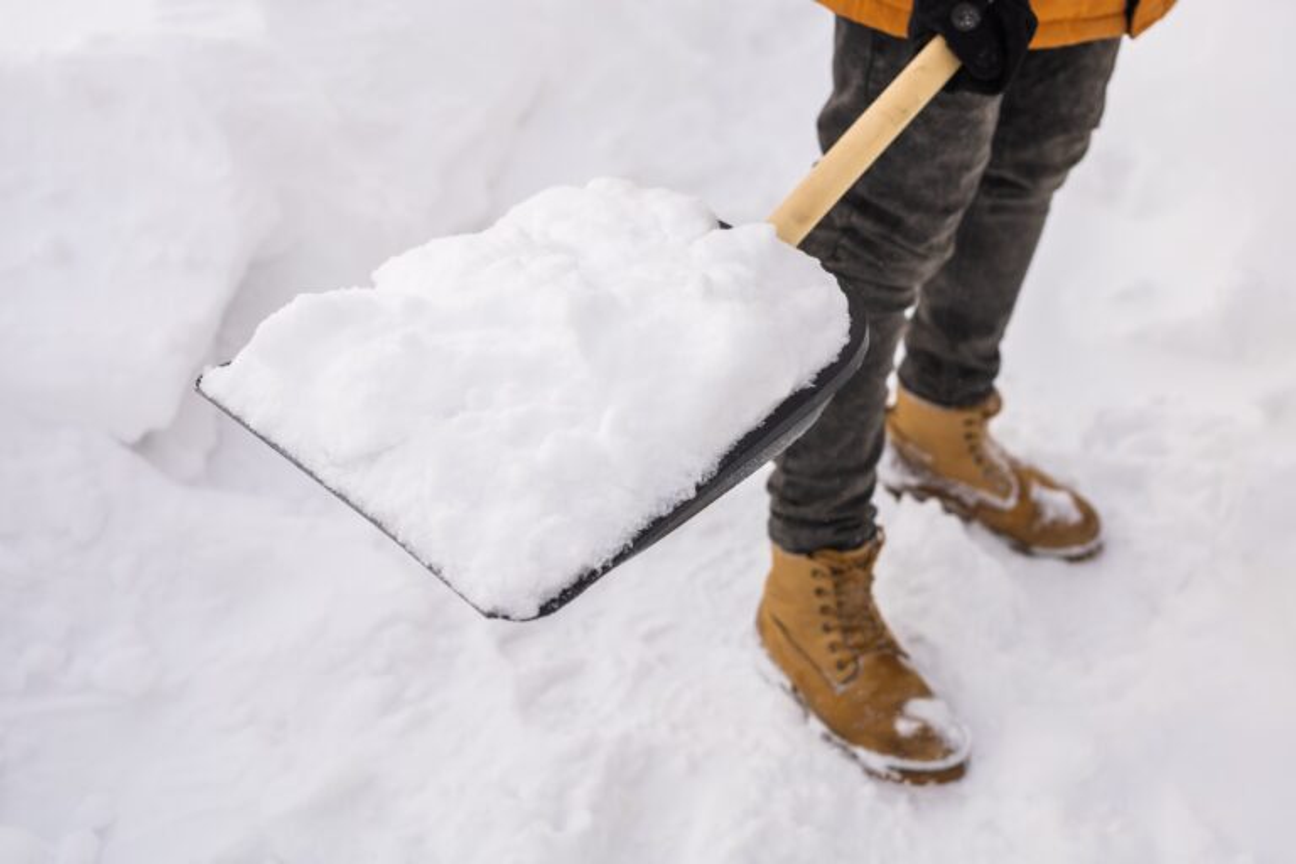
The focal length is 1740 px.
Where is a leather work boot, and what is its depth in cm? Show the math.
Location: (856, 667)
Endpoints: (775, 547), (935, 782)
Size in the image = sqrt((935 - 775)^2 + (782 - 547)^2) = 284 px
Actual size: about 29.6 cm
Depth = focal length * actual size / size in the image = 1740 * 29.6 / 284 = 181.4 cm
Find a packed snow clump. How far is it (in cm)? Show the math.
Location: (542, 378)
Endpoints: (279, 444), (841, 297)
Size in the image = sqrt((841 - 279)^2 + (444 - 297)^2) = 581 px
Actual size: about 45.8 cm
Depth = focal length * actual size / size in the image = 1740 * 45.8 / 581 = 137.2 cm
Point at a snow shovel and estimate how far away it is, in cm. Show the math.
Location: (797, 402)
Endpoints: (473, 604), (952, 58)
Size in the image = sqrt((952 - 473)^2 + (604 - 58)^2) = 726 px
Actual size: about 60.6 cm
Depth = focal length * actual size / size in the image = 1740 * 60.6 / 726 = 145.2 cm
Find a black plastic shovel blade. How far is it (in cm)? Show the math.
Location: (682, 512)
Endpoints: (383, 532), (854, 370)
Size in the image = sqrt((854 - 383)^2 + (532 - 370)^2) = 498 px
Actual size: about 39.7 cm
Depth = focal length * actual size / size in the image = 1740 * 39.7 / 498 = 138.7 cm
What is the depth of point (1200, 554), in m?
2.038
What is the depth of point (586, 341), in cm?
138.0
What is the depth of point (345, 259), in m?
2.238
